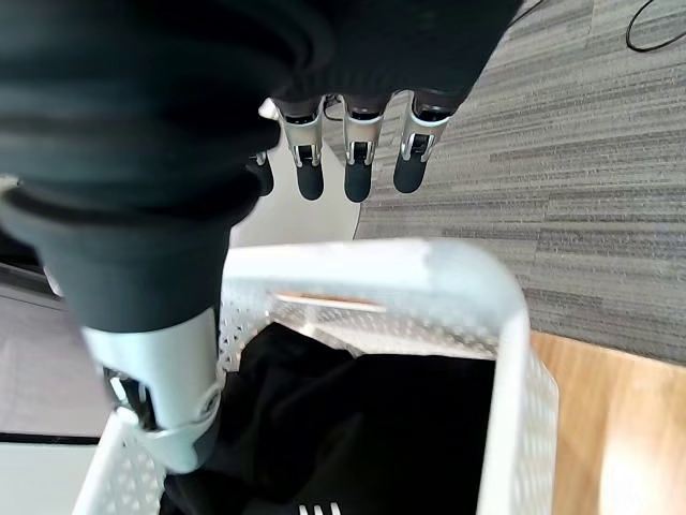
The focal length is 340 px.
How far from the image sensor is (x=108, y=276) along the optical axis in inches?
2.03

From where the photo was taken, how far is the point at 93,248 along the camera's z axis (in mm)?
49

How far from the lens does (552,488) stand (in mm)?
161

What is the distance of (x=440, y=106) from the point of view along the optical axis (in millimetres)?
119

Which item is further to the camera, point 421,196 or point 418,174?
point 421,196

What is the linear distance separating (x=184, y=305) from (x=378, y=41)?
6.2cm

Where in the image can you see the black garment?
(354, 429)

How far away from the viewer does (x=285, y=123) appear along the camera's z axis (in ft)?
0.433

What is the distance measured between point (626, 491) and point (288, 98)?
0.683 feet

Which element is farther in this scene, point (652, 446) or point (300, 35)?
point (652, 446)

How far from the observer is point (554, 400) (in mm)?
170

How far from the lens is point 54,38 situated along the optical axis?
0.038 m

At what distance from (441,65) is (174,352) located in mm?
83

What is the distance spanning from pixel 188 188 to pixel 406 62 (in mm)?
55

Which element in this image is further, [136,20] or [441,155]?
[441,155]

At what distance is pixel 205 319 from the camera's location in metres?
0.066

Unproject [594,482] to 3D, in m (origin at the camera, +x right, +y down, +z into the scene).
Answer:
(0.124, 0.097, 0.156)

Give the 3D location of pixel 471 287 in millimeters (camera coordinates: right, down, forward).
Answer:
(58, 6, 136)
